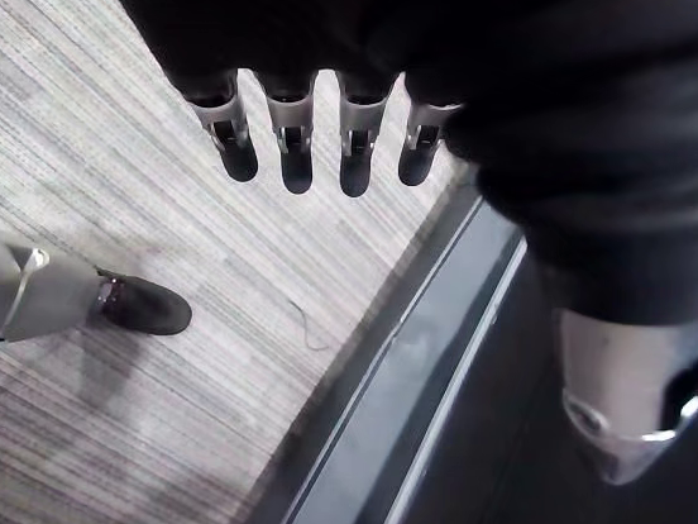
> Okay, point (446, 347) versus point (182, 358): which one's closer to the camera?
Pretty sure it's point (182, 358).
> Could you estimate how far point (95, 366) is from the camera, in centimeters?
Maybe 47.9 cm.
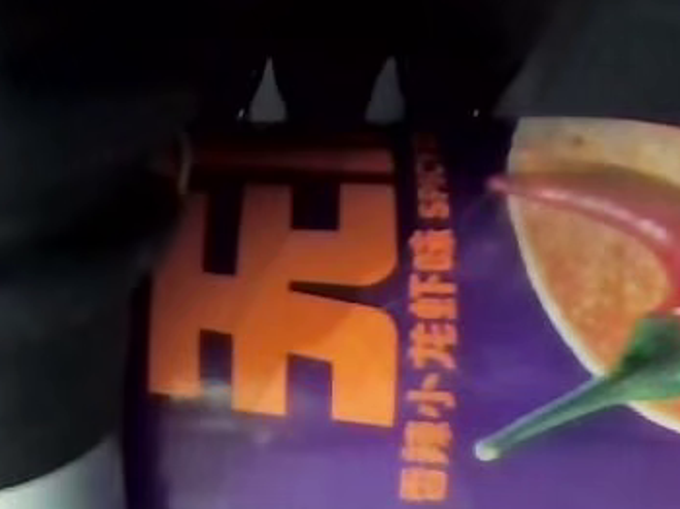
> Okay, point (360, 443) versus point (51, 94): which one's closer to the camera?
Pretty sure it's point (51, 94).
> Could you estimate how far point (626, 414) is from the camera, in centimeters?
Maybe 8.0 cm.
